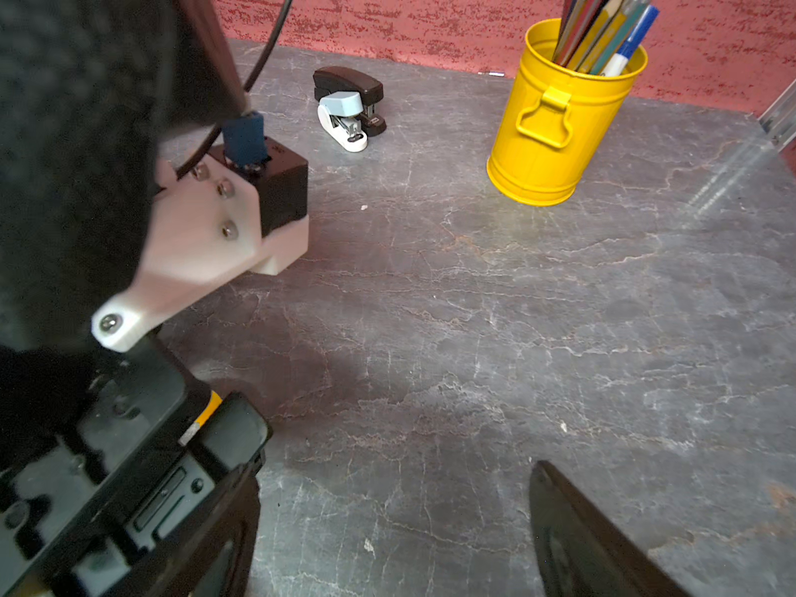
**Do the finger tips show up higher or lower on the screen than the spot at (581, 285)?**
In the image, the finger tips appear lower than the spot at (581, 285).

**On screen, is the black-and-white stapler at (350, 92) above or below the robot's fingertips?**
In the camera image, the black-and-white stapler at (350, 92) is above the robot's fingertips.

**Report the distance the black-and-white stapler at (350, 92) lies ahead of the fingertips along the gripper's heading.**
Approximately 33.1 cm.

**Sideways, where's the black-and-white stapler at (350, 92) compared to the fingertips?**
I'd say 4.3 cm left.

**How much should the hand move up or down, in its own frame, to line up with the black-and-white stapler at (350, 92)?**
Moving 10.5 cm up aligns it.

